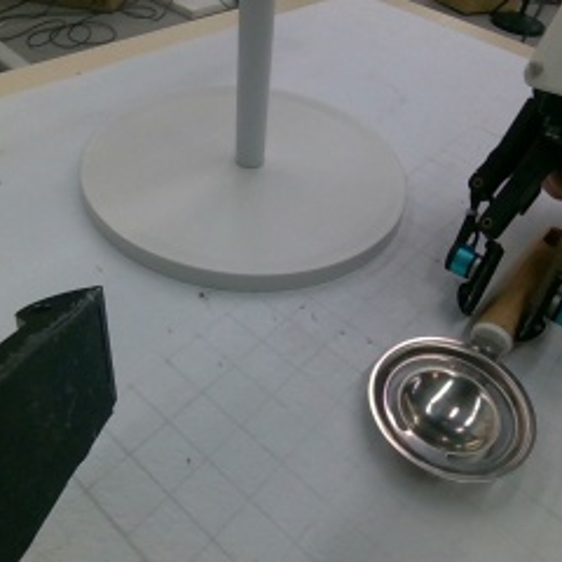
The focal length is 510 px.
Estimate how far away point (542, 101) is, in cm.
23.2
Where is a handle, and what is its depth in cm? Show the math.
Position in the image: (518, 298)
Endpoints: (506, 279), (540, 300)
Span in the image = √((540 − 506)² + (300 − 279)²) = 40 px
Real span ≈ 2.0 cm
Depth = focal length × real span ÷ span in the image = 510 × 2.0 ÷ 40 = 25.5 cm
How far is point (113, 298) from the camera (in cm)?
25.6
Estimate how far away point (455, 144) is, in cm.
40.5
